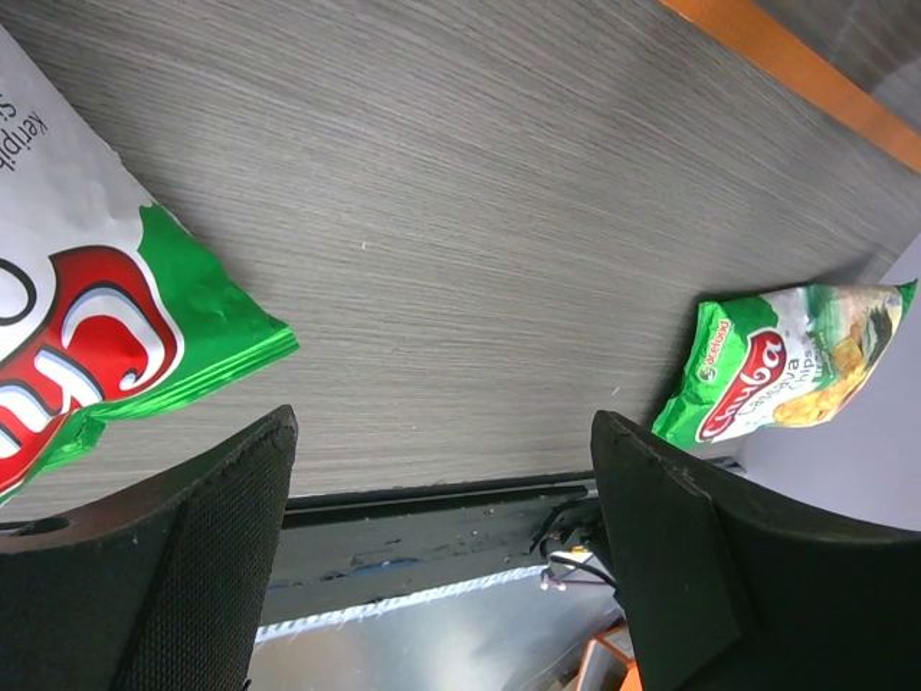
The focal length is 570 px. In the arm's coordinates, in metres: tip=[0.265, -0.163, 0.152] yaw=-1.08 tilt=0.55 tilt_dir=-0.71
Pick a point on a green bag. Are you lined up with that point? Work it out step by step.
Green bag: at (125, 323)
Spot straight below the gripper: (290, 213)
Error right in the picture ~ -0.069 m
Error up in the picture ~ 0.007 m (measured in the arm's xy plane; from this camera angle, the point appears below the landing spot)
Picture right, in the arm's axes = (cos(yaw), sin(yaw)) = (cos(-1.08), sin(-1.08)) = (0.471, -0.882)
Picture up, in the arm's axes = (-sin(yaw), cos(yaw)) = (0.882, 0.471)
Move = error right * picture right + error up * picture up = -0.069 * (0.471, -0.882) + 0.007 * (0.882, 0.471) = (-0.026, 0.064) m
Goal = tip + move = (0.265, -0.163) + (-0.026, 0.064) = (0.239, -0.099) m
Length of the move = sqrt((-0.026)**2 + 0.064**2) = 0.069 m
Lined up (within 0.02 m)? 0.069 >= 0.02, so no
